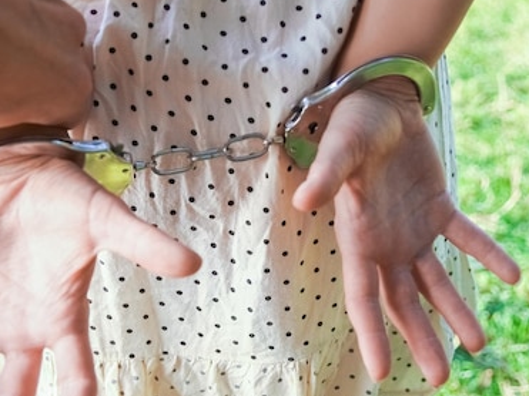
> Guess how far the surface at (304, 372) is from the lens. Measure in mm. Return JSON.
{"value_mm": 719}
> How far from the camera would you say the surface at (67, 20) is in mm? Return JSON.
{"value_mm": 604}
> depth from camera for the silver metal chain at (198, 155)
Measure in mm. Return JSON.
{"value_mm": 650}
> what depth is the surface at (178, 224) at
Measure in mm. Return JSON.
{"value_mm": 685}
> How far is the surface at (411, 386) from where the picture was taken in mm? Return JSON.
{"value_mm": 793}
